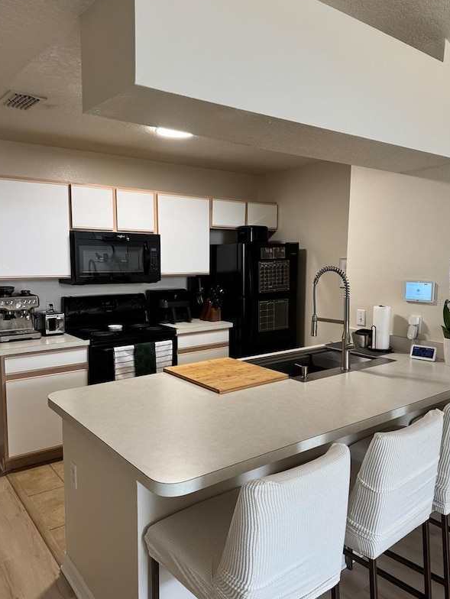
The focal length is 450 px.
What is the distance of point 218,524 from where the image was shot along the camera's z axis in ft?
4.84

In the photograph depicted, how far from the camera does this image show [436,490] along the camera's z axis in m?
1.83

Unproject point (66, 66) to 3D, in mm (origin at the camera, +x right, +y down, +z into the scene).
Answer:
(-746, -1091, 2132)

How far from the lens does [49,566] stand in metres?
2.22

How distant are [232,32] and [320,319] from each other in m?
1.48

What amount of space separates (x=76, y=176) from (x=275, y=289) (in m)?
2.03

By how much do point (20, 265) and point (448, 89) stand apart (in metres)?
2.96

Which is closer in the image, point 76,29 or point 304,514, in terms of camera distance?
point 304,514

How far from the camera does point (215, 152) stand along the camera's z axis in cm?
393

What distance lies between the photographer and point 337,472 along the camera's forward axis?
130 centimetres

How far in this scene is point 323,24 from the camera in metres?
1.82

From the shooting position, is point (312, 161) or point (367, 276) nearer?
point (367, 276)

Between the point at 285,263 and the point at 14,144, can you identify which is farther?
the point at 285,263

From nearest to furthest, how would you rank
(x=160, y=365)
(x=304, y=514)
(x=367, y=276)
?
(x=304, y=514) < (x=367, y=276) < (x=160, y=365)

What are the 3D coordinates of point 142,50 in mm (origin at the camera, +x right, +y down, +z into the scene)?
(-246, -742, 1358)

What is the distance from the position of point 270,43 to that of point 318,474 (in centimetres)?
149

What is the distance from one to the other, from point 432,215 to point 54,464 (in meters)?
3.07

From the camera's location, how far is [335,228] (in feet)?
14.0

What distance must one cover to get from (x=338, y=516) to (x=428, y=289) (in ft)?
5.85

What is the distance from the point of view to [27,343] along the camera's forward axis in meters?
3.22

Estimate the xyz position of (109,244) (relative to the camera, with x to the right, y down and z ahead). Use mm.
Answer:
(-943, -446, 3711)

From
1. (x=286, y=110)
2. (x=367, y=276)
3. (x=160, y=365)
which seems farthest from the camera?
(x=160, y=365)

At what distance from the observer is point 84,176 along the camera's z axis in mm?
3865
